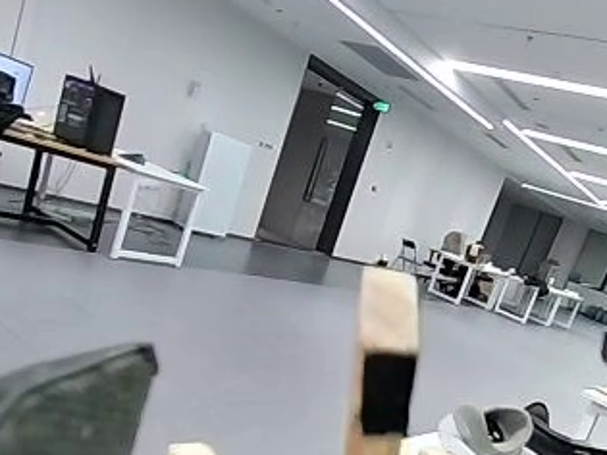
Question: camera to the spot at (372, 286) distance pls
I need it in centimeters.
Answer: 11.2 centimetres

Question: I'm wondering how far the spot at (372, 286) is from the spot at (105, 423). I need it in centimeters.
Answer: 5.4 centimetres

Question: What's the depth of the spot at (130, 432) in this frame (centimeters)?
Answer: 9.1 centimetres

